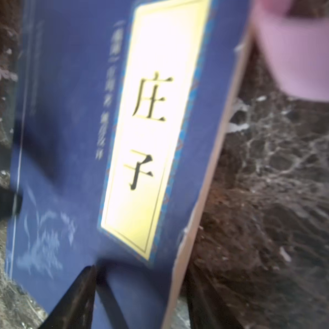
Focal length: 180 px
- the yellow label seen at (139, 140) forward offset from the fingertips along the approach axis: 0.5 in
